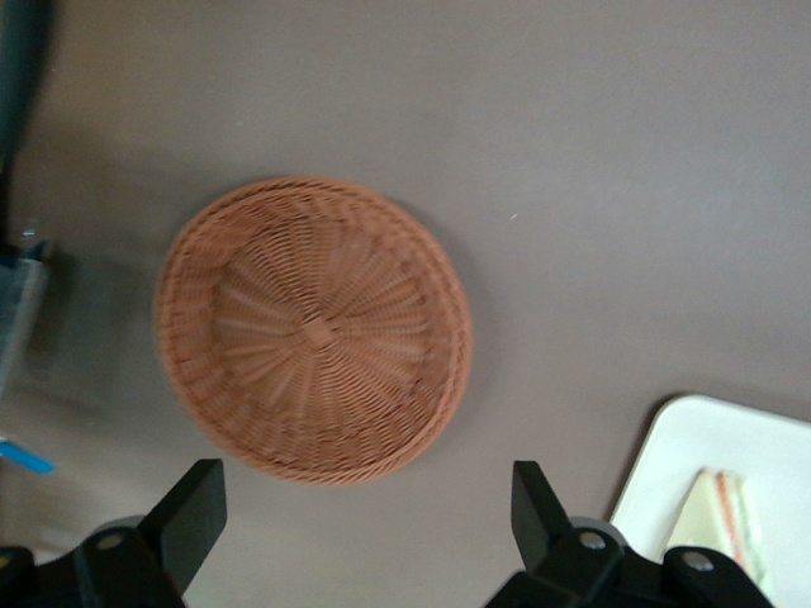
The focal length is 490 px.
Prompt: How far is it, along the gripper's heading, from the fingertips to the basket at 313,329? Answer in mm. Leave out the unit.
Response: 317

Prompt: Is the basket at 313,329 located at the right of the gripper, in this picture? Answer yes or no.
Response: No

